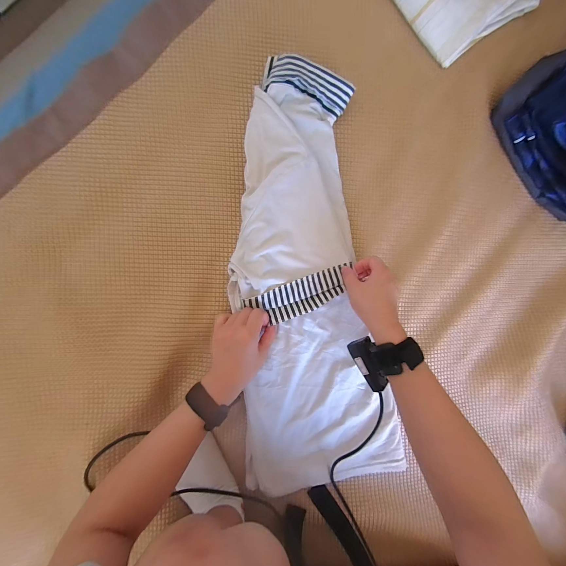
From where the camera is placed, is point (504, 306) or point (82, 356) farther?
point (504, 306)

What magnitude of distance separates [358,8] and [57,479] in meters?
0.815

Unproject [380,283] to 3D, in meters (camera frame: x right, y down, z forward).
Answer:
(0.128, 0.001, 0.341)

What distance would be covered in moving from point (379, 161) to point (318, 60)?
0.590 ft

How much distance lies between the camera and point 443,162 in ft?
1.394

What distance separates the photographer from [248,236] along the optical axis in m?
0.371

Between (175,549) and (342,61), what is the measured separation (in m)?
0.593

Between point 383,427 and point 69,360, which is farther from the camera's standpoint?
point 383,427

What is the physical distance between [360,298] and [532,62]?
516mm

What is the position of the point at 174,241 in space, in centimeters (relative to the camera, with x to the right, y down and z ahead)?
(-16.1, -6.1, 38.4)

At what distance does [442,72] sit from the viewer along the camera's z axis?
0.427 meters

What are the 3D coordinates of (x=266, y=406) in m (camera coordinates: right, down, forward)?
(-0.026, 0.192, 0.402)

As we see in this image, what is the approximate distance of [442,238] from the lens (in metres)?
0.442

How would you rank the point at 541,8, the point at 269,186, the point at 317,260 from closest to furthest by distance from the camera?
the point at 269,186
the point at 317,260
the point at 541,8

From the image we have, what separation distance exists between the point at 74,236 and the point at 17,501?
0.388 m

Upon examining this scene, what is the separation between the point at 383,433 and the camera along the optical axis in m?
0.429

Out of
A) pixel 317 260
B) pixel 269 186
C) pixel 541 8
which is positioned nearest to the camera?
pixel 269 186

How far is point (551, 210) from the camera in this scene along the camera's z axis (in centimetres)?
45.6

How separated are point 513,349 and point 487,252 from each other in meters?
0.176

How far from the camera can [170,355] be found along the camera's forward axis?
1.271ft

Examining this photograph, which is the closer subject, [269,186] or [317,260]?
[269,186]

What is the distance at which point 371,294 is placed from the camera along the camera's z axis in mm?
338

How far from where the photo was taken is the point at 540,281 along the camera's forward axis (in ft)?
1.491
